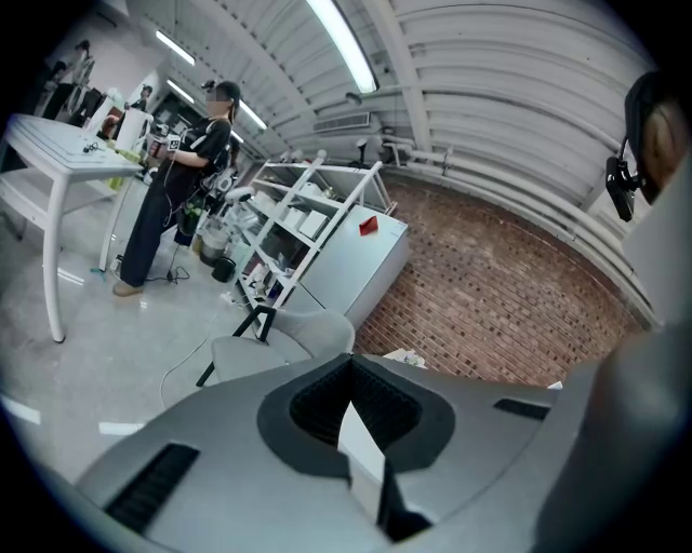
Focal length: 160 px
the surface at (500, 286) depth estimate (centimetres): 120.3
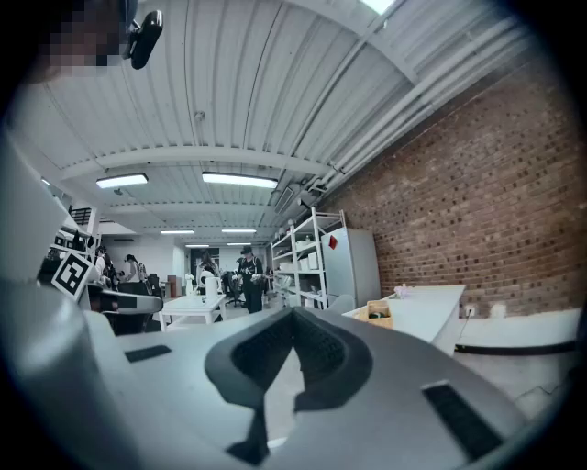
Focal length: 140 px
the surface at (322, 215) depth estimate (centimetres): 232.0
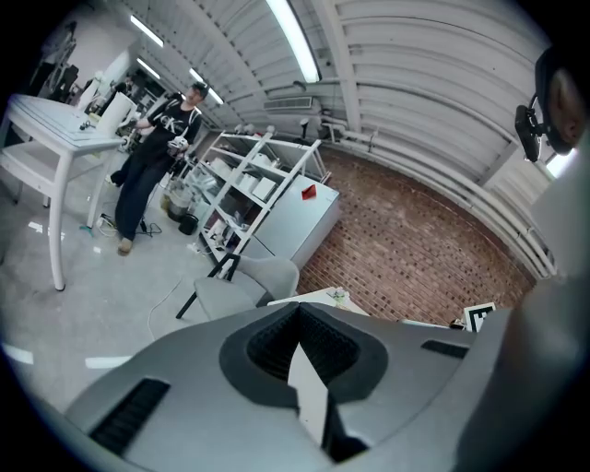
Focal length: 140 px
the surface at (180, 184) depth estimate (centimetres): 267.1
